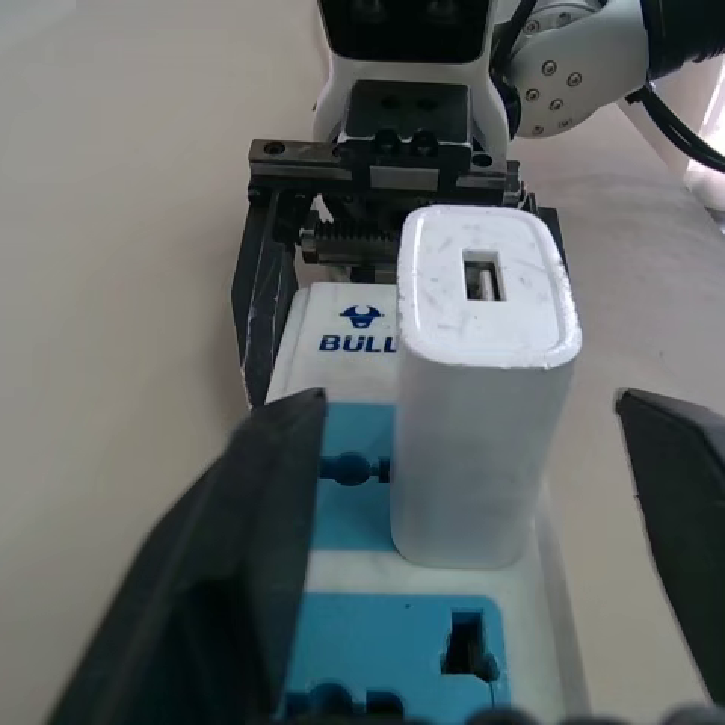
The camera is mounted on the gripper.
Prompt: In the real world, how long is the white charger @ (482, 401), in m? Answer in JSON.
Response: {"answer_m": 0.066}

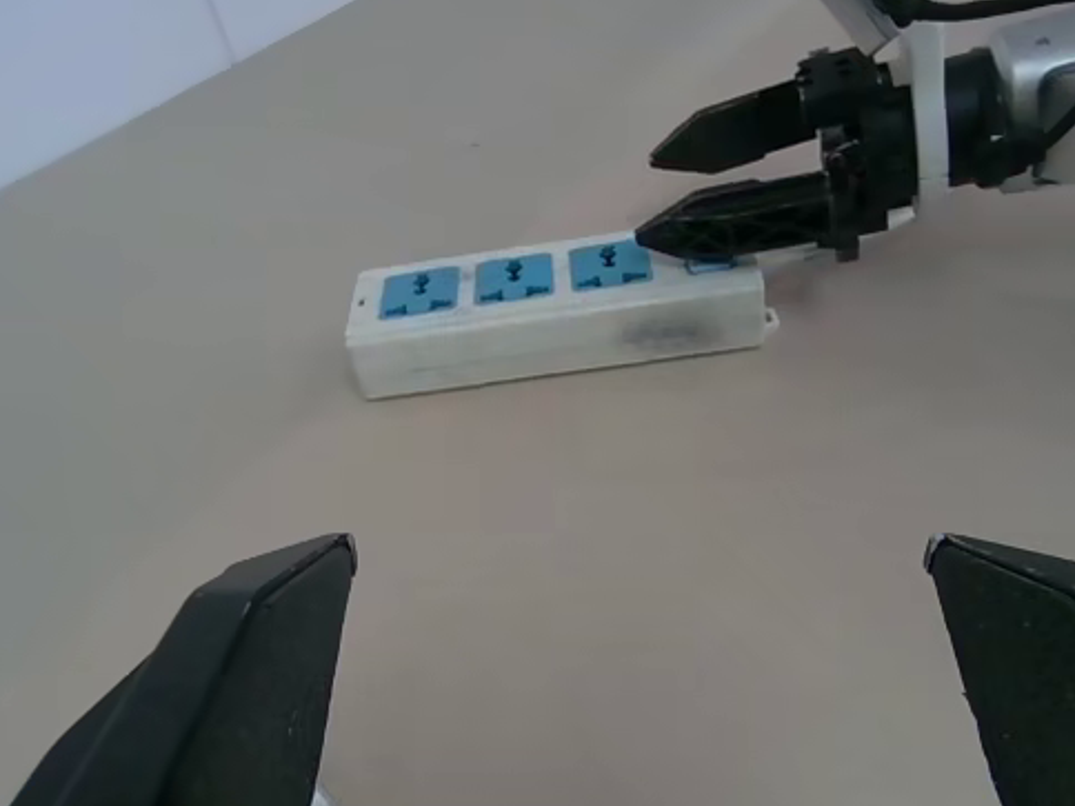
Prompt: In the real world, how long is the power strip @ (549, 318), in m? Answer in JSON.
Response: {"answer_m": 0.173}

